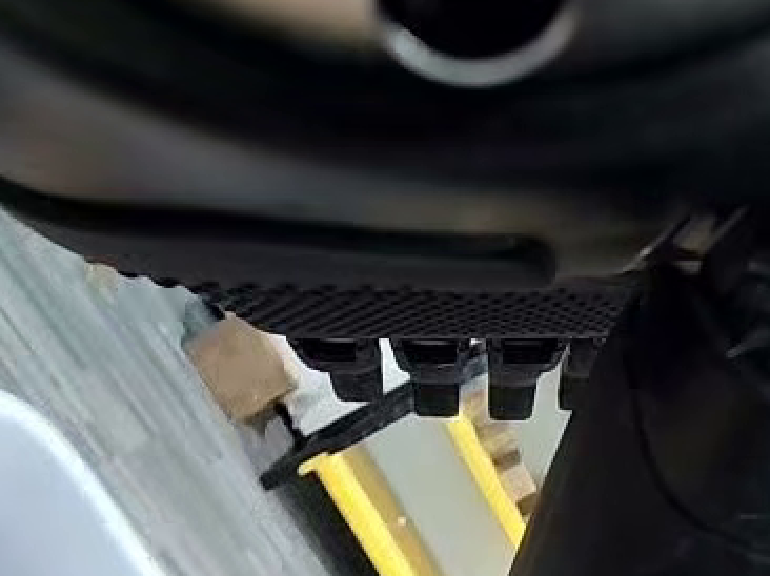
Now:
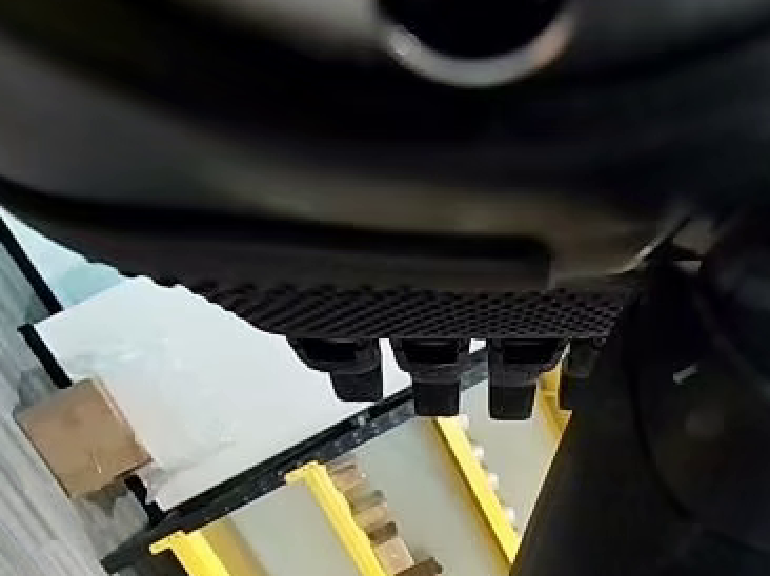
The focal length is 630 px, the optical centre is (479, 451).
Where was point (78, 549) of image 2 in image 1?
[240, 467]
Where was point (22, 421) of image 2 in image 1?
[189, 350]
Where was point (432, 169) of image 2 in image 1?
on the gripper
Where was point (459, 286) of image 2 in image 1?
on the gripper
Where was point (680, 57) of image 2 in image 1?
on the gripper
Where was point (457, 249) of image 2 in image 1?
on the gripper
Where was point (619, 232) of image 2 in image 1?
on the gripper
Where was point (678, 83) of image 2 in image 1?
on the gripper
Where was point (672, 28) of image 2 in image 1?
on the gripper
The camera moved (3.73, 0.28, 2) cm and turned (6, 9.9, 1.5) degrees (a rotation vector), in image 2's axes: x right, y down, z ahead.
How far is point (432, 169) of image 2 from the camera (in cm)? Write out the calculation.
Match in image 1: it moves with the camera, so can't triangulate
Estimated depth ≈ 5.5 cm
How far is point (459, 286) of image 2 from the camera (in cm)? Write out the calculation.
Match in image 1: it moves with the camera, so can't triangulate
Estimated depth ≈ 7.2 cm
